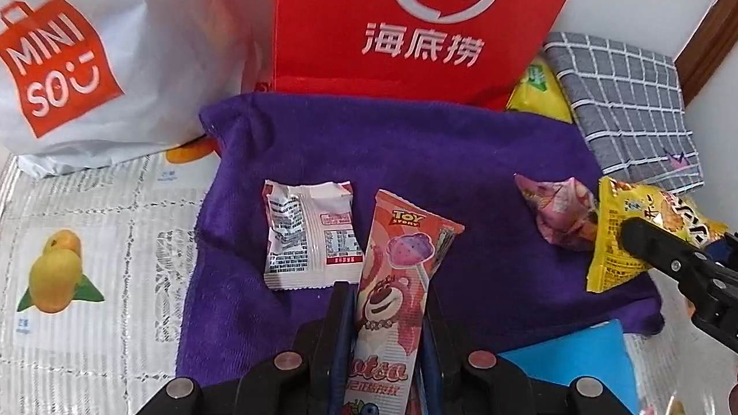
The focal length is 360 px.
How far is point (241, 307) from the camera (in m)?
0.171
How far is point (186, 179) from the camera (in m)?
0.241
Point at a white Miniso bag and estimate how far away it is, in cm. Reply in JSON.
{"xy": [94, 44], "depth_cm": 14.3}
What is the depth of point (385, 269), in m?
0.114
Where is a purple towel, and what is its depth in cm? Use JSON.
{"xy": [451, 159], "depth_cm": 30.8}
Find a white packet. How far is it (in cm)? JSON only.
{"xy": [312, 248], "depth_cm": 21.4}
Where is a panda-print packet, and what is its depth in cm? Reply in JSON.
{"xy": [409, 240], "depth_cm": 12.1}
